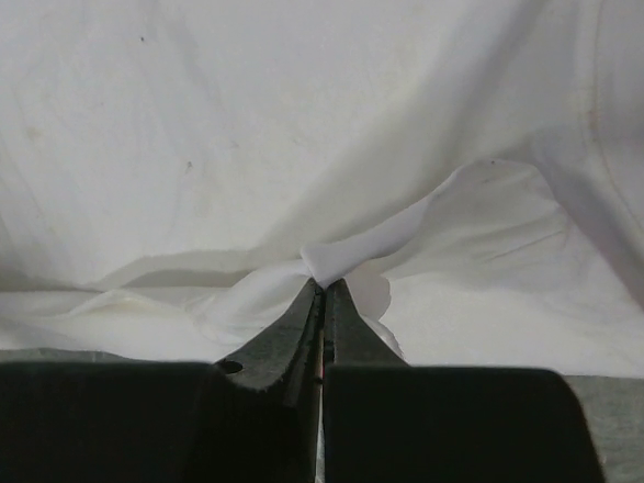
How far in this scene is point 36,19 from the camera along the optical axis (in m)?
0.29

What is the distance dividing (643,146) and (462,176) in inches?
2.83

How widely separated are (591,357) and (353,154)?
159 millimetres

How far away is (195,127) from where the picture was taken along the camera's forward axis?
0.880 ft

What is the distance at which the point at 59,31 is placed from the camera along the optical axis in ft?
0.94

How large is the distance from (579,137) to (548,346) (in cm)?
10.9

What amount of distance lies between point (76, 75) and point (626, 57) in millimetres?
318

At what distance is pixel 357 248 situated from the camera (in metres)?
0.16

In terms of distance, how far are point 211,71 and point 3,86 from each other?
20.5cm

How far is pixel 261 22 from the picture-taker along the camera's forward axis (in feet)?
0.71

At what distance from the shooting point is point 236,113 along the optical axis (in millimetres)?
250

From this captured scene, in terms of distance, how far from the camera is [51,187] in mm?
369

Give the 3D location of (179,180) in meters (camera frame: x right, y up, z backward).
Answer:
(-0.096, 0.041, -0.295)

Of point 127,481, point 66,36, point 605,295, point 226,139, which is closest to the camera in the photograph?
point 127,481

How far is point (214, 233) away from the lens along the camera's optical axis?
0.30m

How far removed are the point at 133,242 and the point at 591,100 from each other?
323mm

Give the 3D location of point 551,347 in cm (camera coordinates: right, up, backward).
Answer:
(12.0, -5.5, -22.0)

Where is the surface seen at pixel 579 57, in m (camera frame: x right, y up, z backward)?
(0.102, 0.072, -0.162)

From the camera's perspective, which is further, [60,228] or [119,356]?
[119,356]

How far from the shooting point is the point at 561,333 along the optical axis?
8.44 inches

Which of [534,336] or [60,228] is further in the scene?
[60,228]

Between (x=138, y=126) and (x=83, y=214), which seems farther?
(x=83, y=214)

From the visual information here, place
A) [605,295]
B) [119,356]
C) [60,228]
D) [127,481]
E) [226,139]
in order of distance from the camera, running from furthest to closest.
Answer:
1. [119,356]
2. [60,228]
3. [226,139]
4. [605,295]
5. [127,481]
